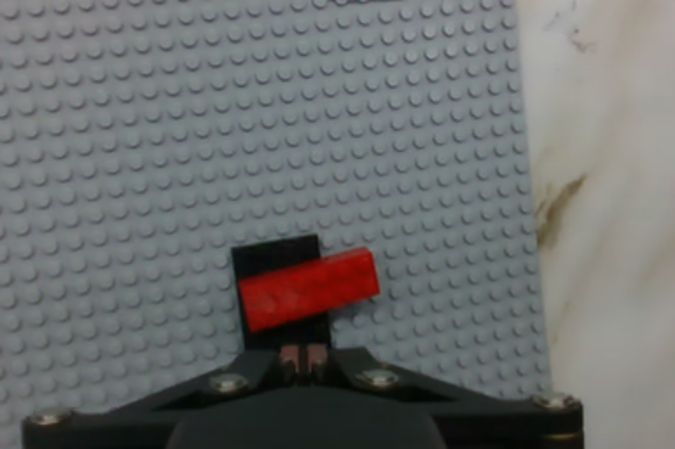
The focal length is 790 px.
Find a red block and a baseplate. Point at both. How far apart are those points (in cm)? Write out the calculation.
Red block: pixel (306, 289), depth ~ 27.8 cm
Baseplate: pixel (77, 100), depth ~ 26.7 cm
Gap in the image plane ~ 10.2 cm
Depth gap = 27.8 - 26.7 = 1.1 cm
Total distance = sqrt(gap in the image plane**2 + depth gap**2) = sqrt(10.2**2 + 1.1**2) = 10.3 cm
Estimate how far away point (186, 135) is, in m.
0.28
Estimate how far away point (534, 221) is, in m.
0.31
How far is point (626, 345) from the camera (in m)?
0.33
